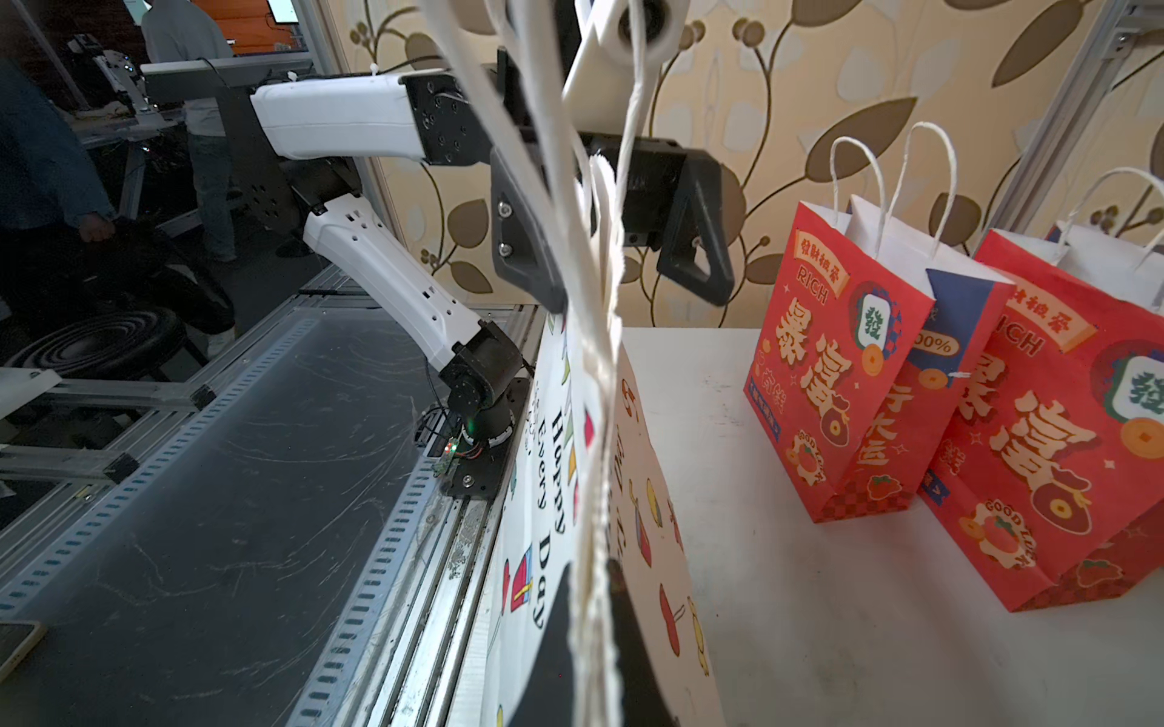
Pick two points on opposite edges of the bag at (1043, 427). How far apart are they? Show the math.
Actual size ≈ 28.6 cm
Edges: (1043, 261), (1043, 606)
Apparent size = 606 − 261 = 345 px
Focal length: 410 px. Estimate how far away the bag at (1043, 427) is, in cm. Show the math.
Depth = focal length × actual size / apparent size = 410 × 28.6 / 345 = 34.0 cm
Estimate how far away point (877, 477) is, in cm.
41.6
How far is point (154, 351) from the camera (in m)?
1.086
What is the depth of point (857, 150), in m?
0.607
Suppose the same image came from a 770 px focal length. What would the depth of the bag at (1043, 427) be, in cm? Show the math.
Depth = focal length × actual size / apparent size = 770 × 28.6 / 345 = 63.8 cm
